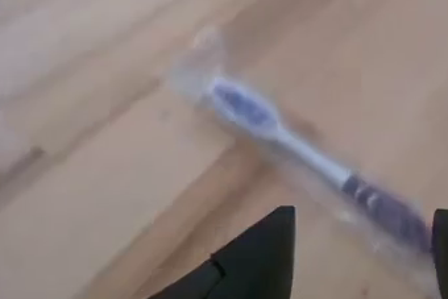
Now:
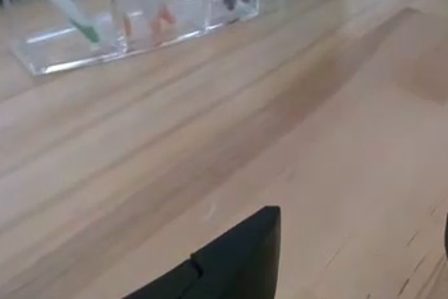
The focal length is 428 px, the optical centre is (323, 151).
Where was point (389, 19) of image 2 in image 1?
out of view
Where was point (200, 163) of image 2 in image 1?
out of view
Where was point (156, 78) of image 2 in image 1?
out of view
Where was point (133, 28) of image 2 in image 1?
out of view
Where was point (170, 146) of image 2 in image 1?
out of view
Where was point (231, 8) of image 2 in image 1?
out of view
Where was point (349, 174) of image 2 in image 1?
out of view
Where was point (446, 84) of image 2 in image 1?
out of view
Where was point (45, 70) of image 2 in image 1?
out of view
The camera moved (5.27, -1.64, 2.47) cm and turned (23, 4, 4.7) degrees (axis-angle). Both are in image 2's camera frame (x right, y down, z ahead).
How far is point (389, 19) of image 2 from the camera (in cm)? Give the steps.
Match in image 1: out of view, so can't triangulate
Depth ≈ 40.4 cm
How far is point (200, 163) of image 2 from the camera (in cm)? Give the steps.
Match in image 1: out of view, so can't triangulate
Depth ≈ 22.7 cm
